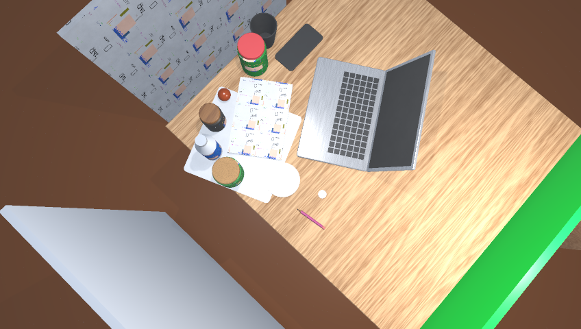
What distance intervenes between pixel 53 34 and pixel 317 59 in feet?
5.452

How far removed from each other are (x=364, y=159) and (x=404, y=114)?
0.599 feet

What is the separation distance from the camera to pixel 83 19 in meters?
1.019

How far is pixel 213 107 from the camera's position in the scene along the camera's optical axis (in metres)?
1.038

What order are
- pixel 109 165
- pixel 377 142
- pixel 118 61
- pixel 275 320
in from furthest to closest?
pixel 109 165 → pixel 275 320 → pixel 118 61 → pixel 377 142

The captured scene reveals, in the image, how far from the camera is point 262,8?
5.946 ft

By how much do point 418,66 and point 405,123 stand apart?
0.542ft

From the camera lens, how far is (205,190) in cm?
189.8

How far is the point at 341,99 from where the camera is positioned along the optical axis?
114.1 centimetres

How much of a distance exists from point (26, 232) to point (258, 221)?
1.156 m

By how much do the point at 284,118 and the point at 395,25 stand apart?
1.557 feet

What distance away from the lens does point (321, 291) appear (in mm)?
1832

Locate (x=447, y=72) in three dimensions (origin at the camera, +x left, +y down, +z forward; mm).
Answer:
(-497, -292, 1169)

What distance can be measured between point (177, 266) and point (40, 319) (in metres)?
1.006

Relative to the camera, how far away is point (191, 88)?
1.838 metres

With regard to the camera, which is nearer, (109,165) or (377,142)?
(377,142)

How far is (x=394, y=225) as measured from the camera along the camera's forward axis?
3.609ft

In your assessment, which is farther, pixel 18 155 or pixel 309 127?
pixel 18 155

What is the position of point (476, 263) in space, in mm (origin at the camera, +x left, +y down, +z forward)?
(-542, 288, 1073)

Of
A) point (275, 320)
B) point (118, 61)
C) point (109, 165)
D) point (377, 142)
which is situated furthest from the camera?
point (109, 165)

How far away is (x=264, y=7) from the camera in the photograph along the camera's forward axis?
183.0cm

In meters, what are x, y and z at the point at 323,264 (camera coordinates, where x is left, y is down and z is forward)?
(-0.096, 0.295, 1.082)

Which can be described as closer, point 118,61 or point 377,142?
point 377,142
